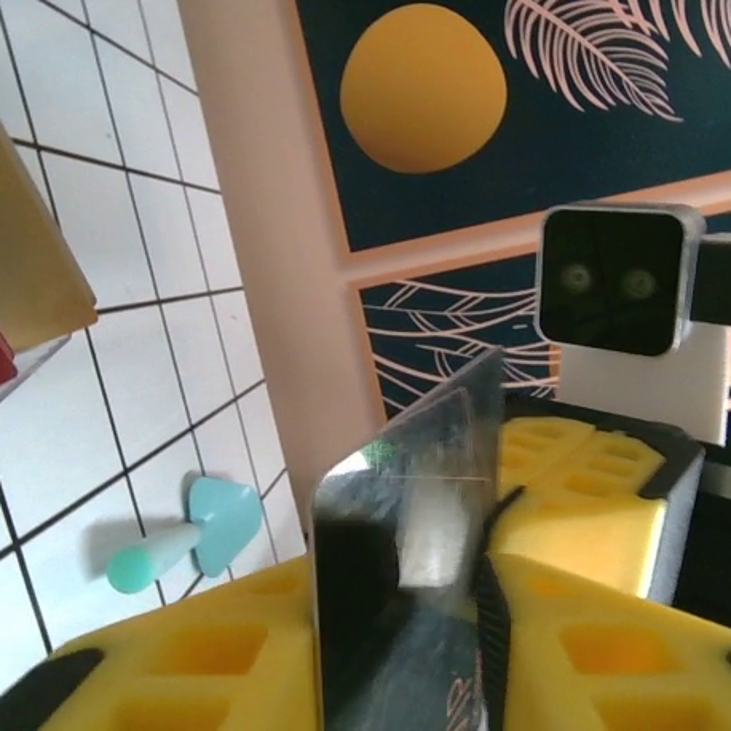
Operator: How far is the dark grey credit card at pixel (409, 570) from where the fingertips are? Use cm. No need to be exact. Digits only.
Robot: 1
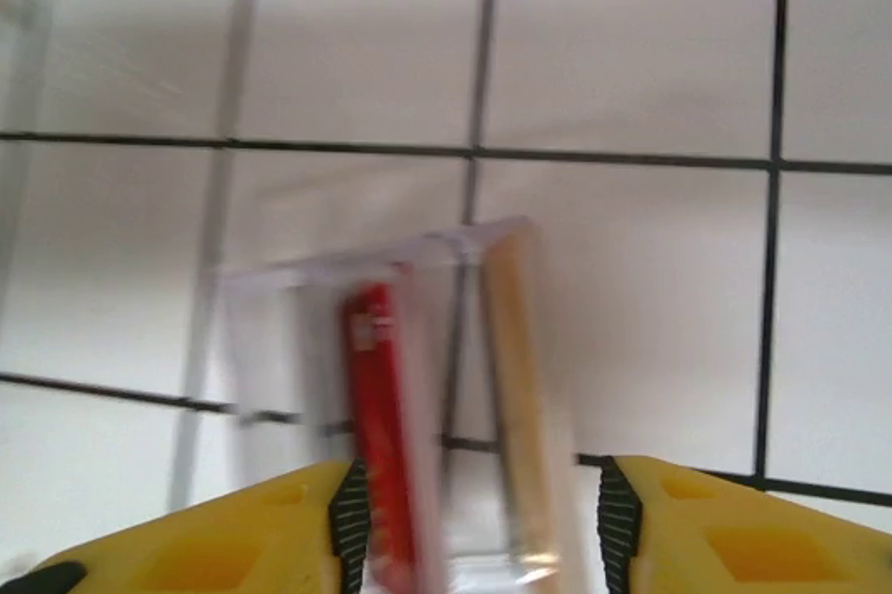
Operator: How far is the red credit card at pixel (381, 461) from where the fingertips are? Use cm. No need to be exact. Digits only.
Robot: 10
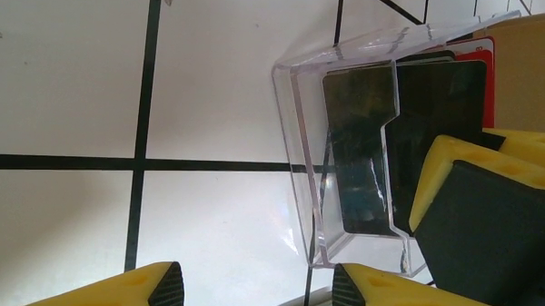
Operator: How far is the box at pixel (300, 137) from where the fingertips are? Use cm. No need to be exact. Digits only.
Robot: 9
